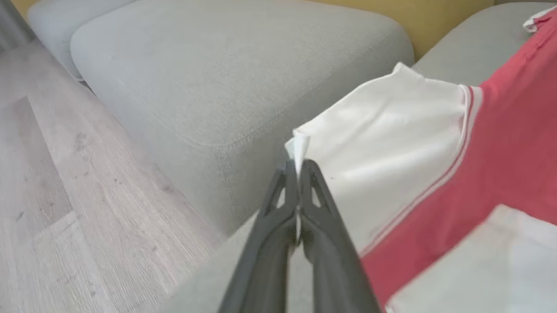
Which is farther out, the spot at (0, 251) or the spot at (74, 147)? The spot at (74, 147) is deeper.
Distance of the spot at (322, 229) from the lens? About 8 centimeters from the camera.
How far is the spot at (109, 200) beyond the spot at (136, 83) as seen from the camera? It's 26 centimeters farther away.
which one is more distant the spot at (152, 247) or the spot at (46, 178) Probably the spot at (46, 178).
Please estimate how far the spot at (152, 247) lies from the spot at (109, 200). Straight line: 27 centimeters.
